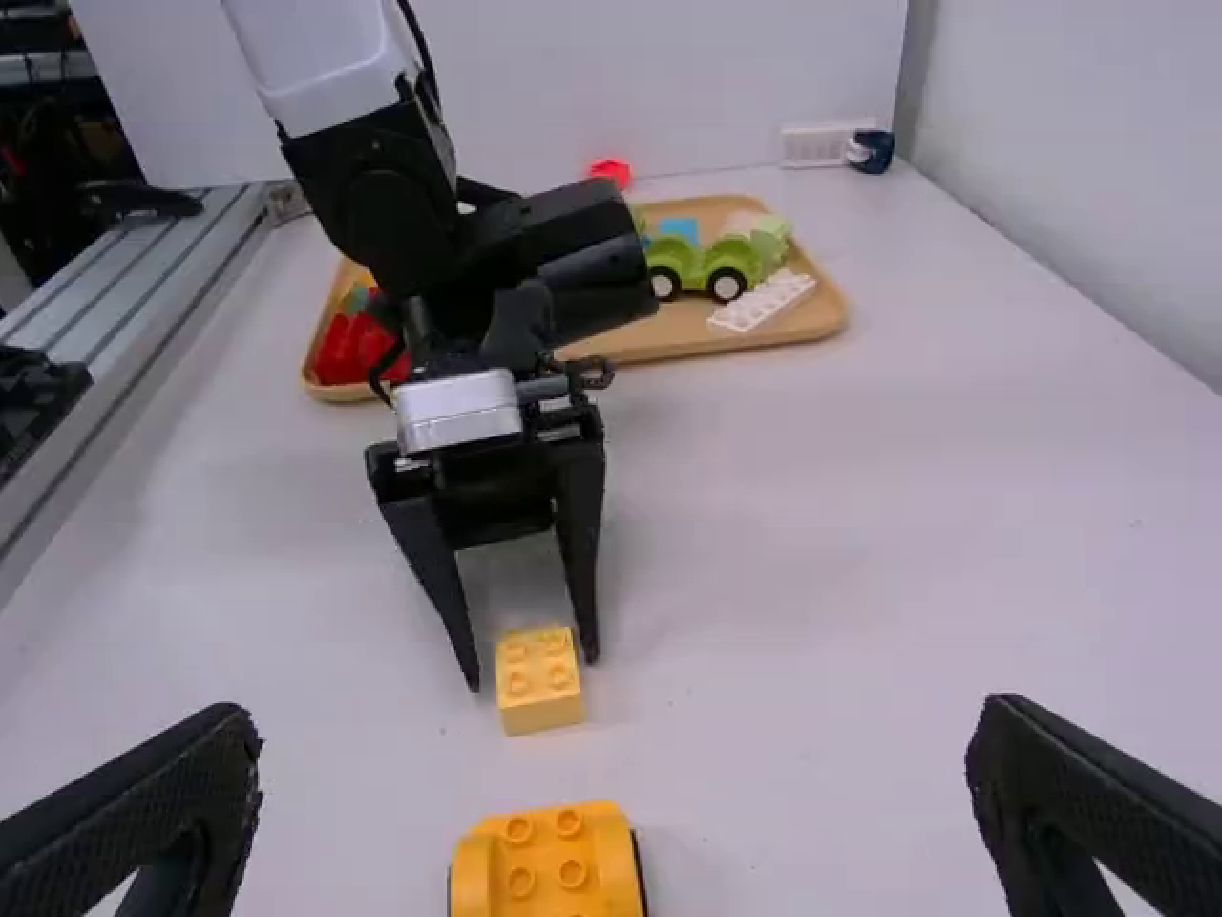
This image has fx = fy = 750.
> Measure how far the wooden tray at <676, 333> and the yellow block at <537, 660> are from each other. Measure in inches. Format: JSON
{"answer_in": 11.6}
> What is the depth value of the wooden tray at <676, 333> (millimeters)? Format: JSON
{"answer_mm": 523}
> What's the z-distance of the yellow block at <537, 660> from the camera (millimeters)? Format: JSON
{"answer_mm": 294}
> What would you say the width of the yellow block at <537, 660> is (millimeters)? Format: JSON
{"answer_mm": 30}
